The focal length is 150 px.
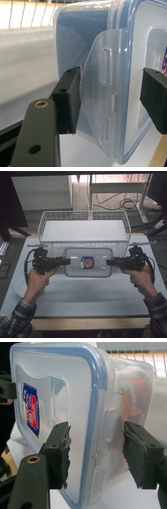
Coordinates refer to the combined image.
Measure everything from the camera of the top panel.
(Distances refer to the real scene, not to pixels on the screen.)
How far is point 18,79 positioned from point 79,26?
7.79 inches

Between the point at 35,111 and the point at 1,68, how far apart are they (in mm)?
238

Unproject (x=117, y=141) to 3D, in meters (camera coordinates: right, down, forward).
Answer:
(0.030, 0.050, 0.126)

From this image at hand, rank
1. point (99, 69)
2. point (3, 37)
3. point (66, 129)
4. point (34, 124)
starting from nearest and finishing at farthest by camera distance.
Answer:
point (34, 124)
point (66, 129)
point (99, 69)
point (3, 37)

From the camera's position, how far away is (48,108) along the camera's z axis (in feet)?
0.235

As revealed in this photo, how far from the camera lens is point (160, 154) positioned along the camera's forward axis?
352 mm

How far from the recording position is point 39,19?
1.336 ft

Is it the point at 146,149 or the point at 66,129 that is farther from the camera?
the point at 146,149

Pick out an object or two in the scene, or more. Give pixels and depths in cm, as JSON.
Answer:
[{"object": "end clip", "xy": [102, 81], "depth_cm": 10.9}]

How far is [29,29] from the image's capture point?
35.9 cm

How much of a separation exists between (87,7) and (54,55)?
24.8 cm

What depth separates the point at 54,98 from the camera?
79mm

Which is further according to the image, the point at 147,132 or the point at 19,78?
the point at 147,132

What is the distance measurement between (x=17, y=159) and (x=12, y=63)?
0.269m

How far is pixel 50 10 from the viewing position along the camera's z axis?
44.4cm

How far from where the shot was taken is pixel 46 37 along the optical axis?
1.213 feet

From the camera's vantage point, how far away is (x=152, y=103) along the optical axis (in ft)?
0.293

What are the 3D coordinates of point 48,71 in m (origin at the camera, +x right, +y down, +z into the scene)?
(-0.070, -0.025, 0.316)
